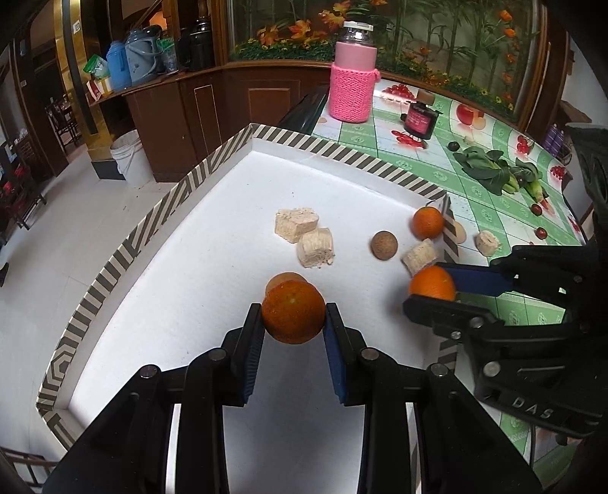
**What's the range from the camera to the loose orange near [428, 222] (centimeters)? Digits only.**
18.3

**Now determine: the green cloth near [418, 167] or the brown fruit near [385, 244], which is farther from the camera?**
green cloth

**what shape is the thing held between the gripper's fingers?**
it's round, like a ball.

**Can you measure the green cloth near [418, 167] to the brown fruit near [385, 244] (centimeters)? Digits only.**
19.0

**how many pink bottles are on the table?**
there's one pink bottle on the table.

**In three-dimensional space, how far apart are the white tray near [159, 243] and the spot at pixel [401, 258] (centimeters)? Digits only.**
19.7

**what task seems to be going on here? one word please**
sorting

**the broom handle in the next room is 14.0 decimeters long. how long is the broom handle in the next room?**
the broom handle is 14.0 decimeters long.

